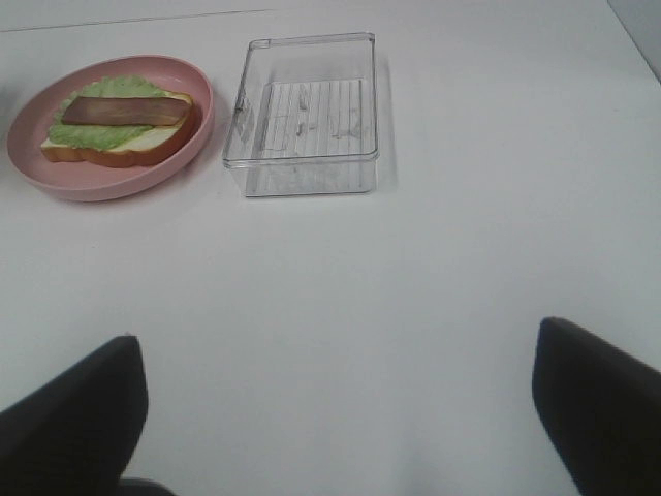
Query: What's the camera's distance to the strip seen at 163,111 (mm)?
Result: 509 millimetres
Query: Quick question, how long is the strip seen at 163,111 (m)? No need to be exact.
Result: 0.12 metres
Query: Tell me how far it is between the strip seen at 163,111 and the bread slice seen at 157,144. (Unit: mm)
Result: 42 millimetres
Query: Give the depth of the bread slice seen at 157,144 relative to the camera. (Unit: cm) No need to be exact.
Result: 49 centimetres
